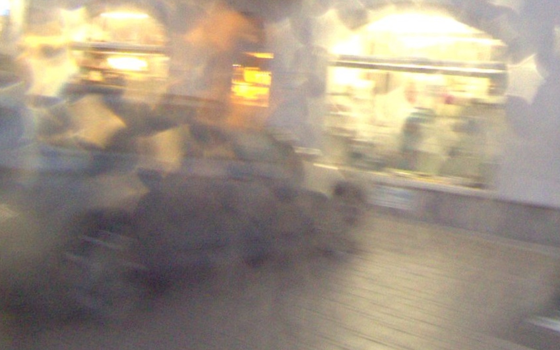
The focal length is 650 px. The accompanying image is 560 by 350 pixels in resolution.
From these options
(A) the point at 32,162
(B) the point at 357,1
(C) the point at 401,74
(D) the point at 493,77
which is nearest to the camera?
(A) the point at 32,162

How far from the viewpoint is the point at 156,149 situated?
487 cm

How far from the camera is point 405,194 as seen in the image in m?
9.50

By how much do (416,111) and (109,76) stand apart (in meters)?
7.51

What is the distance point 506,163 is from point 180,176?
17.4ft

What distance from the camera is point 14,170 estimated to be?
408 cm

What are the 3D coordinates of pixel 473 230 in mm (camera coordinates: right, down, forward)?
(2680, 759, 8801)

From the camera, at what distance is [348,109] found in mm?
10956

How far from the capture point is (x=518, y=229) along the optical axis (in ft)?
27.6

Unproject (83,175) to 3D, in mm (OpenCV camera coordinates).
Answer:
(-1191, -3, 4400)

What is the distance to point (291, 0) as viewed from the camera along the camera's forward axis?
10.8 metres

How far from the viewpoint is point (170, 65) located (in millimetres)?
12466

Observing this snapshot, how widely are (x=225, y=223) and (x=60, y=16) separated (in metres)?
10.4

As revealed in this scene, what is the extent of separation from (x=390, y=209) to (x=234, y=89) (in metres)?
4.15

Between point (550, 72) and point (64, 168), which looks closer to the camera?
point (64, 168)

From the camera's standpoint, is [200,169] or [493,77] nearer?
[200,169]

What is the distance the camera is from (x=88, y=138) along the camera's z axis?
15.0 feet

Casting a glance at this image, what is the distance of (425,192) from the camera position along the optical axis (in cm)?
933

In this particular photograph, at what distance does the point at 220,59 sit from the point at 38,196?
26.7ft

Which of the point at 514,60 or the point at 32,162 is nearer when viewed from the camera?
the point at 32,162

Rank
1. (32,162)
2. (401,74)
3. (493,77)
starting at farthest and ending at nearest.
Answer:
1. (401,74)
2. (493,77)
3. (32,162)

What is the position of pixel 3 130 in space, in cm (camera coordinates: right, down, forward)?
(-156, -25, 416)

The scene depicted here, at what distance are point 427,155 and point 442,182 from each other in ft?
2.99
